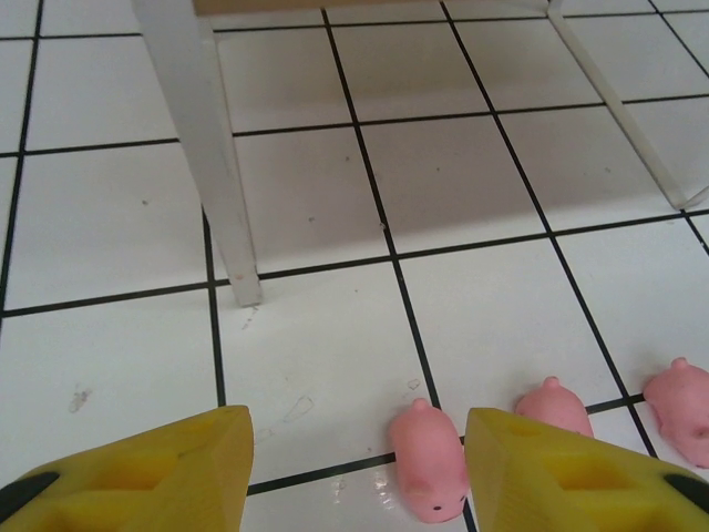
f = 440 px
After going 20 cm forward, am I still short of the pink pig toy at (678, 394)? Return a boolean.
false
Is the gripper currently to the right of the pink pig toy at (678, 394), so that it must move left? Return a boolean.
false
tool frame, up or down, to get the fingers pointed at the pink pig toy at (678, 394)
down
